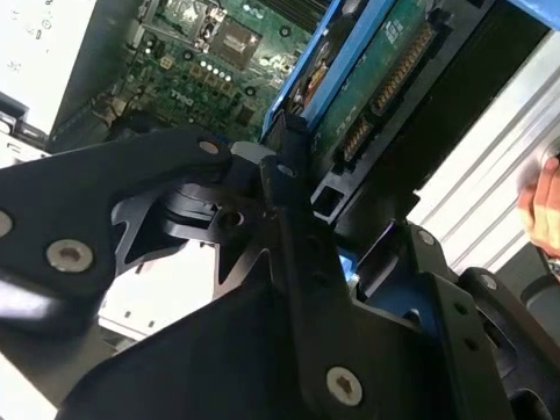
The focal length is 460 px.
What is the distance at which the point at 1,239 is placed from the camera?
0.215 feet

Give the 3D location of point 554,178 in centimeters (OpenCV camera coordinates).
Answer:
(30.7, -3.5, 49.8)

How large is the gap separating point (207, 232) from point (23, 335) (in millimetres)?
52

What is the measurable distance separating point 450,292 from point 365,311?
22 mm

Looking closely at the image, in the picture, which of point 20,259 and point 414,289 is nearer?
point 20,259

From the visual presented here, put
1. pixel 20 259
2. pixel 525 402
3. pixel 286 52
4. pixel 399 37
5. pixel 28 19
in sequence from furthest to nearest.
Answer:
pixel 286 52 > pixel 28 19 > pixel 399 37 > pixel 525 402 > pixel 20 259

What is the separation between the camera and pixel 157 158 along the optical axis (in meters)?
0.098

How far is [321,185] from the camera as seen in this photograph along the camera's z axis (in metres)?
0.132

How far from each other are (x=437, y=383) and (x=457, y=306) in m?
0.021

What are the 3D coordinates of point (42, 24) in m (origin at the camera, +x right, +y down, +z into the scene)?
(-0.173, -0.135, 0.334)

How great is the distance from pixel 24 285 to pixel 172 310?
0.692 metres

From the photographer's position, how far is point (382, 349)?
82 millimetres

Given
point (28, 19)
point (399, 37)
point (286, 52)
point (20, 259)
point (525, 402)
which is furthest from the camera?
point (286, 52)

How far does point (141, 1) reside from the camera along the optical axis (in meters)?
0.431

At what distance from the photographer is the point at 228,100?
503mm

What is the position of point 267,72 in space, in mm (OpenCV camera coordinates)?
(-13, -146, 483)

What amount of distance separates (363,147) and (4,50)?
33.7cm

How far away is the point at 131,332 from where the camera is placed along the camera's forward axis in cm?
76.1

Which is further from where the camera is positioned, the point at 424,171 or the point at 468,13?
the point at 424,171

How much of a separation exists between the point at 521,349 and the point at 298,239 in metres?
0.057

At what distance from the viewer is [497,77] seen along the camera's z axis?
0.362 ft

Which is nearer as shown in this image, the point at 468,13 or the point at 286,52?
the point at 468,13

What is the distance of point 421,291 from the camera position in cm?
10.3
